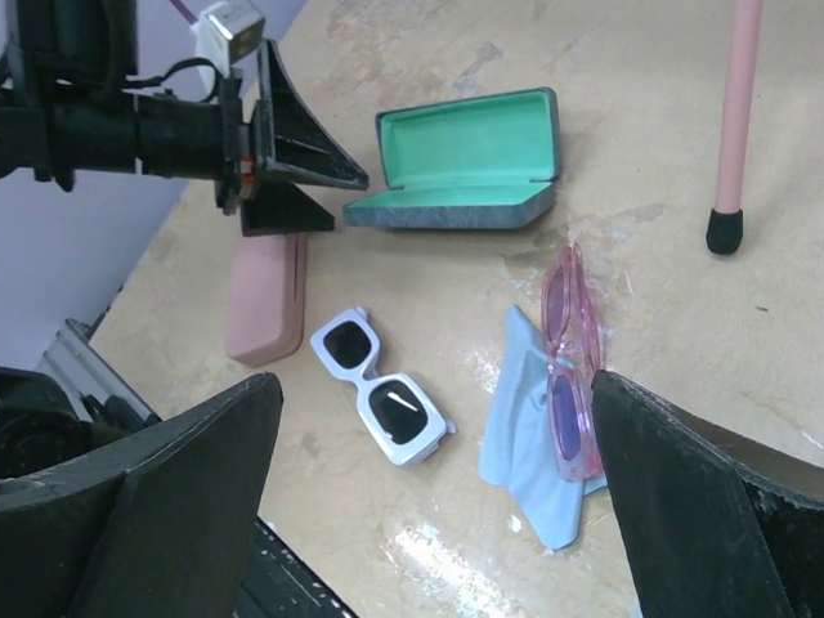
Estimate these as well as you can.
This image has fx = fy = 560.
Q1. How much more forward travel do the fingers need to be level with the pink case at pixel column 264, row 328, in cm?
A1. approx. 24.2 cm

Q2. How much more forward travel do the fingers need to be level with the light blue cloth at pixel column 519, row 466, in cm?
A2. approx. 9.1 cm

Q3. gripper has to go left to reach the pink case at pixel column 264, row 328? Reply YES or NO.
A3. YES

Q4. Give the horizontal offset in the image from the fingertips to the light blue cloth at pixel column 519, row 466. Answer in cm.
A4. right 5.4 cm

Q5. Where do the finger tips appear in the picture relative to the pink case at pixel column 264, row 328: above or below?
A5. below

